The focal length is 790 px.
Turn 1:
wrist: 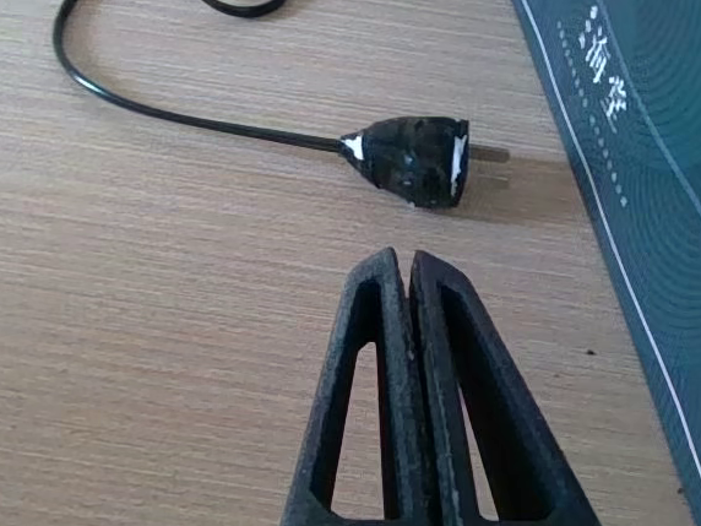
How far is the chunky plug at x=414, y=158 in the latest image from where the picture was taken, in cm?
25.6 centimeters
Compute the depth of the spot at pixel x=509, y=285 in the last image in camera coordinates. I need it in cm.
25.7 centimeters
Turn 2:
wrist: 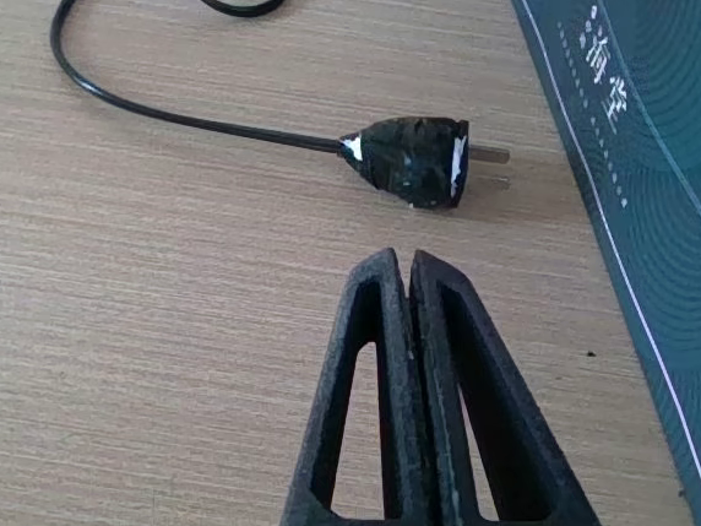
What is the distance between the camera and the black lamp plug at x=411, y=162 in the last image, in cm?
25.5 centimeters
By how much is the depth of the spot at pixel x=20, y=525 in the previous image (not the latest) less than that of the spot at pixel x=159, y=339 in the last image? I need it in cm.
3.3 centimeters
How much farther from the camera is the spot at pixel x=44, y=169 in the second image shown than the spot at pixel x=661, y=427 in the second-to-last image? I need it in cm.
3.7 centimeters
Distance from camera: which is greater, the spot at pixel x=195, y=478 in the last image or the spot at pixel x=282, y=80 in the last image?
The spot at pixel x=282, y=80 in the last image
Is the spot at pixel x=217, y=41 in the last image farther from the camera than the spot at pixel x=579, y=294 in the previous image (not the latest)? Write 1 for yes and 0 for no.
1
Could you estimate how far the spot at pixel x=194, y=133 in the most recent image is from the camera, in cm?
28.3 centimeters
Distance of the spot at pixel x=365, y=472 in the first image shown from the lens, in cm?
21.8 centimeters
